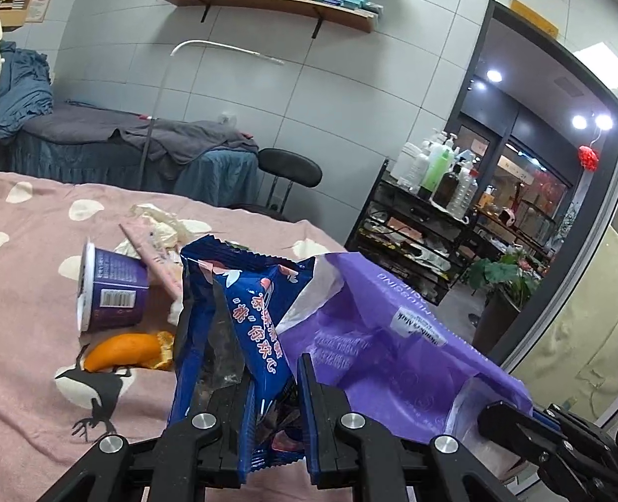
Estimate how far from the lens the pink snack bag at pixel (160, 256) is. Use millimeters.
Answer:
264 mm
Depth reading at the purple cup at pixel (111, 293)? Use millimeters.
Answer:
212 mm
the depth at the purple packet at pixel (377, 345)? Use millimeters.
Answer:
136 mm
